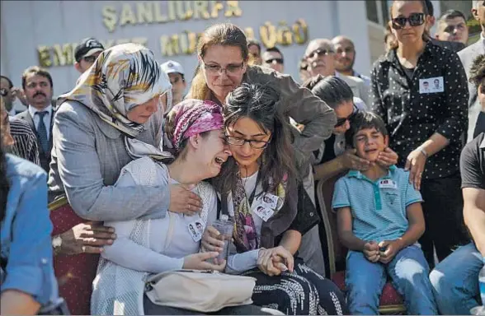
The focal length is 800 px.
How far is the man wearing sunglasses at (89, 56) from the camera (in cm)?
647.7
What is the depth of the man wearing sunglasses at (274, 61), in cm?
731.6
